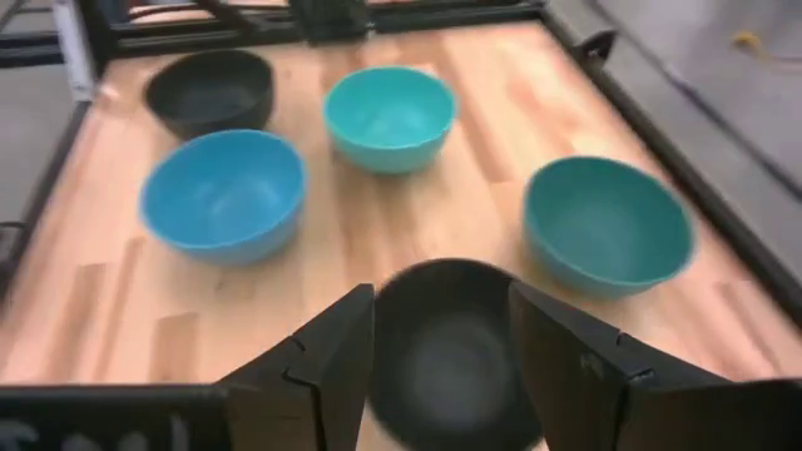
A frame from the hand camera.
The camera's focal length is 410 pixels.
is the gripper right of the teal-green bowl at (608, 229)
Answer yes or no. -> no
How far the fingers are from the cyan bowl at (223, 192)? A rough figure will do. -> 393 mm
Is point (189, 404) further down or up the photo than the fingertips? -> down
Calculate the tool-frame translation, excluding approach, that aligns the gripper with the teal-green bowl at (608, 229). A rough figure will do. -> right by 200 mm / down by 92 mm
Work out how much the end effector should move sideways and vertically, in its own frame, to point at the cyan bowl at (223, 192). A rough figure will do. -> left by 205 mm / down by 63 mm
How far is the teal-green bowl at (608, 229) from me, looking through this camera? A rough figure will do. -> 415 mm
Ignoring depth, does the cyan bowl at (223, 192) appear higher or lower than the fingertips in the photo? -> higher
